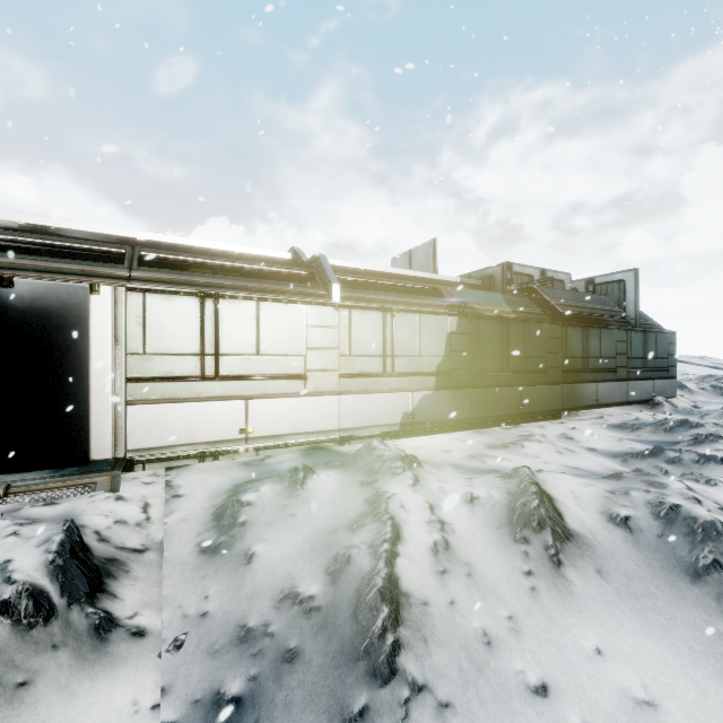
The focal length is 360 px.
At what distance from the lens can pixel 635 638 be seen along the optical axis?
3055mm

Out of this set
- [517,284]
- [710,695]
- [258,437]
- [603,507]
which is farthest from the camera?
[517,284]

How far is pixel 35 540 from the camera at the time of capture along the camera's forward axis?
119 inches

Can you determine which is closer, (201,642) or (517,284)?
(201,642)

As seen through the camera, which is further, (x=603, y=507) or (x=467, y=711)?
(x=603, y=507)

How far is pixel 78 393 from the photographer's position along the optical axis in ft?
17.9

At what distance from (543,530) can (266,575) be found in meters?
2.95

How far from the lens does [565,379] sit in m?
10.8

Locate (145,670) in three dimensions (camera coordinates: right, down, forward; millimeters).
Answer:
(-1631, 2329, 2725)

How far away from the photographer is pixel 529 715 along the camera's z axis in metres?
2.41

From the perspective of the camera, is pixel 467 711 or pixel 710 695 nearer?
pixel 467 711

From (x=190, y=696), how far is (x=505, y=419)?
865 centimetres

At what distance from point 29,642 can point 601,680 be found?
412cm

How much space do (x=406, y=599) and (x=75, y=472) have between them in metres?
4.70

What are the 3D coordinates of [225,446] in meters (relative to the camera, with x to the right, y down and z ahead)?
(-2.36, 1.48, 6.28)

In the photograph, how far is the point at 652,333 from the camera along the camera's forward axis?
13164mm

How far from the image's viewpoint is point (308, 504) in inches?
171

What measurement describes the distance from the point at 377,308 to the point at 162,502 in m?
5.14

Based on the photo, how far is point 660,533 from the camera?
4066 mm

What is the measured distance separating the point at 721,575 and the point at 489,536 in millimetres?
2180

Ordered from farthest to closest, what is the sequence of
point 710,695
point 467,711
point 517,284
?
point 517,284 → point 710,695 → point 467,711

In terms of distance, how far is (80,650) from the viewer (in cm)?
264

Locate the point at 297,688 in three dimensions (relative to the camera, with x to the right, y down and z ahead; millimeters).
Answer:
(-445, 2278, 2518)
